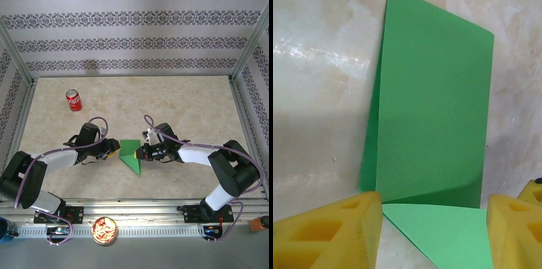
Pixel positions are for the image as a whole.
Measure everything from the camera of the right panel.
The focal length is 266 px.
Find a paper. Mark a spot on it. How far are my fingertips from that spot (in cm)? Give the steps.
Where the fingertips would meet: at (434, 206), depth ≈ 9.4 cm
Paper: at (430, 121), depth ≈ 15.3 cm
Ahead = object depth − fingertip depth = 15.3 − 9.4 = 5.9 cm
Right of the fingertips ≈ -0.2 cm
Down from the fingertips ≈ -2.8 cm
Total distance = √(ahead² + right² + down²) = √(5.9² + (-0.2)² + (-2.8)²) = 6.5 cm
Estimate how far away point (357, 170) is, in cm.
13.0
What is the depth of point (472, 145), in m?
0.19
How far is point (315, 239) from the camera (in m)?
0.07
